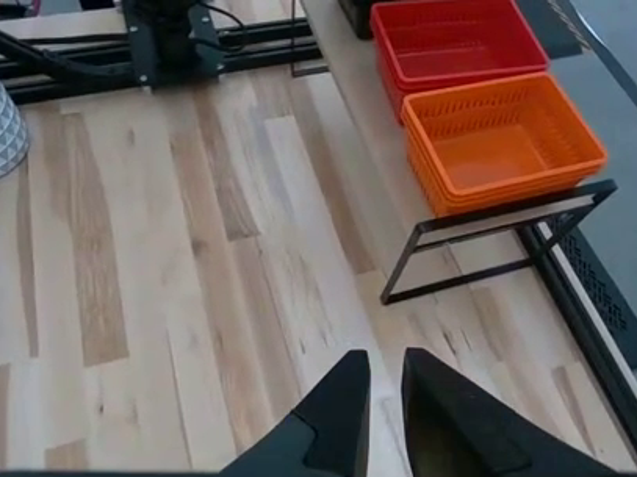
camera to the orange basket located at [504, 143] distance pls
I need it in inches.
approx. 20 in
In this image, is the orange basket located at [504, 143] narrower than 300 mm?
yes
